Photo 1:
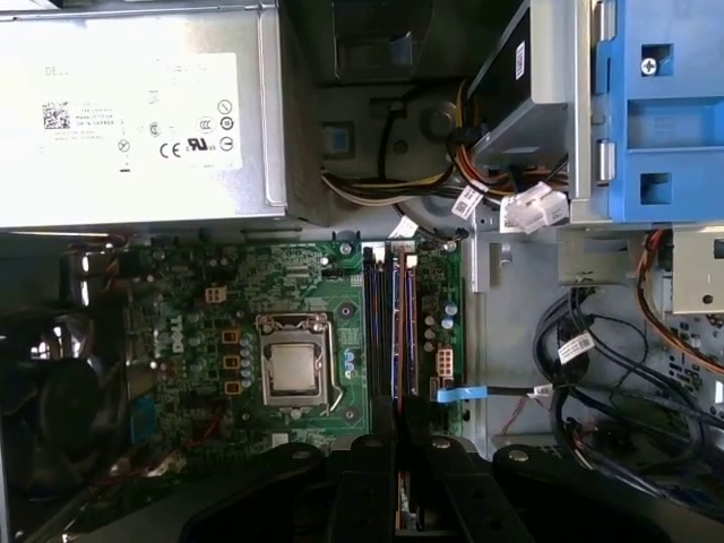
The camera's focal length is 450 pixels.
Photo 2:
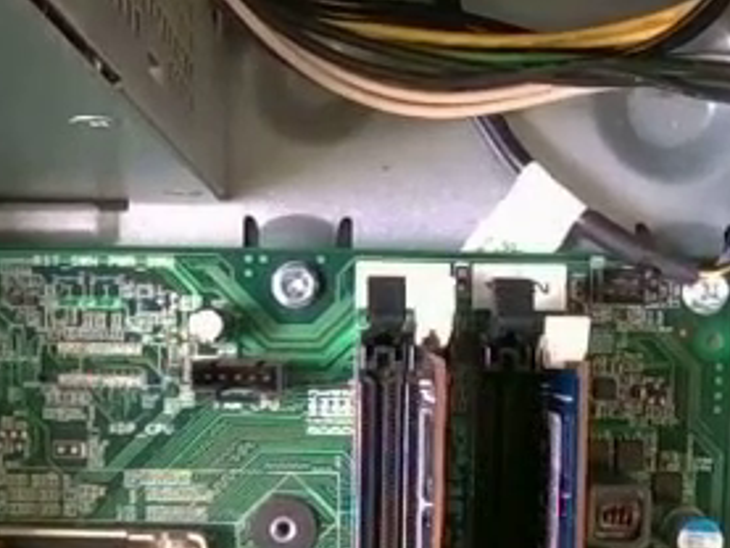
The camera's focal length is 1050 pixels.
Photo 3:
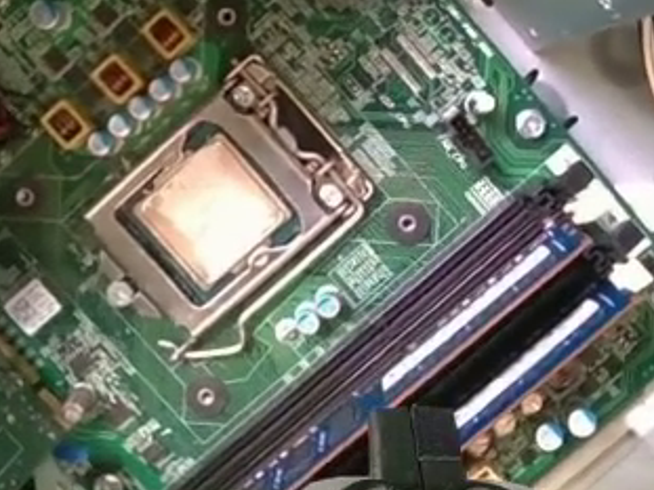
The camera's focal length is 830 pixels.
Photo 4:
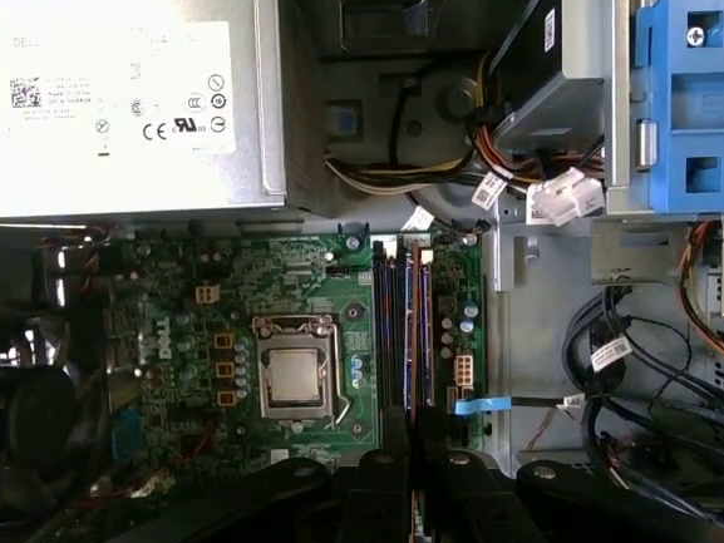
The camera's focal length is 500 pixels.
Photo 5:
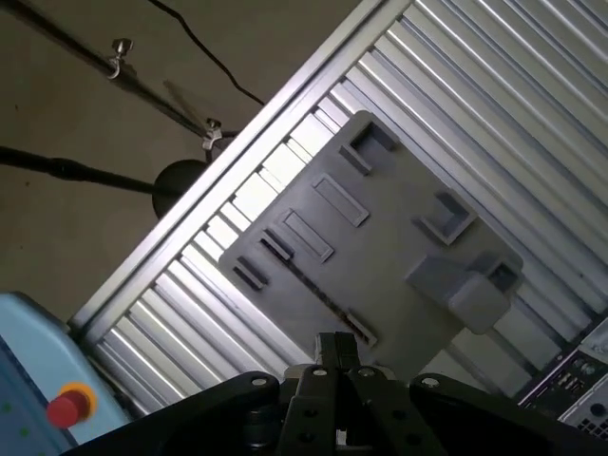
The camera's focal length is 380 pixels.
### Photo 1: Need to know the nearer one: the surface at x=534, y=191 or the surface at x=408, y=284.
surface at x=534, y=191

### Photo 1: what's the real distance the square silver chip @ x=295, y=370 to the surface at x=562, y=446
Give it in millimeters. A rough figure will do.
180

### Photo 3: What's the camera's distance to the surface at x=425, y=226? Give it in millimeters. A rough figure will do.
230

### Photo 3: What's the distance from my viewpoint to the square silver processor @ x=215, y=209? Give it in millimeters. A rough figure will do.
225

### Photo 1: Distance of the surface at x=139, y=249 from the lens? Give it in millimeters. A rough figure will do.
313

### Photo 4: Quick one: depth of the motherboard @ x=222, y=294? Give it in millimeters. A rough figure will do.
315

